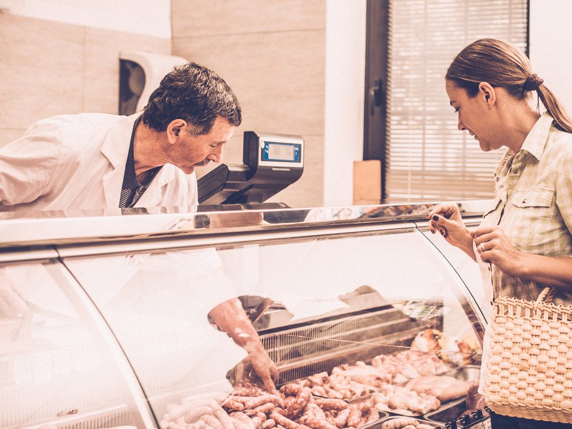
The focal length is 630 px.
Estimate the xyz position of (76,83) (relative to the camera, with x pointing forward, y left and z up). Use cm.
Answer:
(368, 120, 75)

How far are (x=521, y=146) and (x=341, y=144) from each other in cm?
238

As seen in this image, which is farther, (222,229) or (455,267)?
(455,267)

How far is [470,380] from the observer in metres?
2.06

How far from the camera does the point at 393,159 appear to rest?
3960 millimetres

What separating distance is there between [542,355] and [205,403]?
798 millimetres

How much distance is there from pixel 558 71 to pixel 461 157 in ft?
2.44

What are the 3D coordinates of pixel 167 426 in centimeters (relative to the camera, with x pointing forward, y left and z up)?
(144, 27, -48)

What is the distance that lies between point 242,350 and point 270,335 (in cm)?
15

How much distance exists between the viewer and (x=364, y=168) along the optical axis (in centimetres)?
387

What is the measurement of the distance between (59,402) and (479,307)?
1328 mm

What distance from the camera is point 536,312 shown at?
129cm

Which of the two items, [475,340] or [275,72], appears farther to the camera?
[275,72]

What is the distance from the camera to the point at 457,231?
162 centimetres

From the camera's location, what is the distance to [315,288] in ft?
6.40

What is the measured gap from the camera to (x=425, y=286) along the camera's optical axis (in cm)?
215

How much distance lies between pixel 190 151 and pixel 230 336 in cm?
67

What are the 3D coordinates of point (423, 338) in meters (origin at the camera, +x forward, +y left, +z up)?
(2.18, -0.48, -0.43)

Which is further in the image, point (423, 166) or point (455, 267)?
point (423, 166)

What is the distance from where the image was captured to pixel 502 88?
4.81ft

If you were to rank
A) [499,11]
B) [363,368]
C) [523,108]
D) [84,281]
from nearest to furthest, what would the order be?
[84,281], [523,108], [363,368], [499,11]

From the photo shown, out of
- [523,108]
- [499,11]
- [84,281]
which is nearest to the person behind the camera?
[84,281]

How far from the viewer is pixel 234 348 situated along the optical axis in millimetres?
1668
